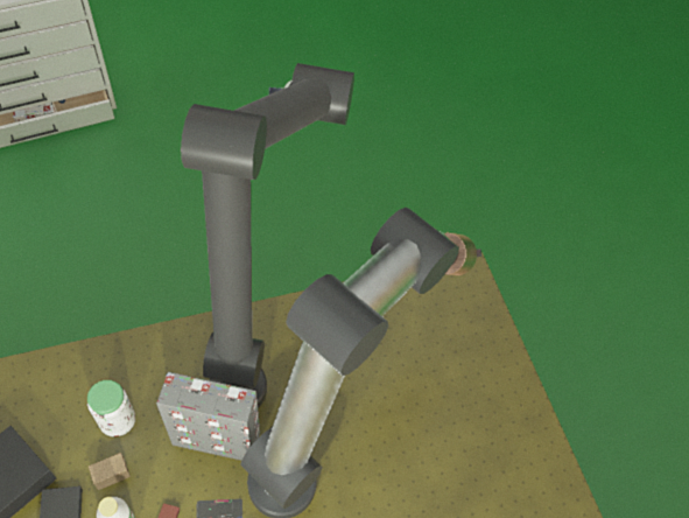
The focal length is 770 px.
From the lens, the point at [669, 265] is about 2.74 metres away.
The image puts the box at [209, 415] at a depth of 1.34 metres.
The depth of the jar at [111, 407] is 1.42 metres.
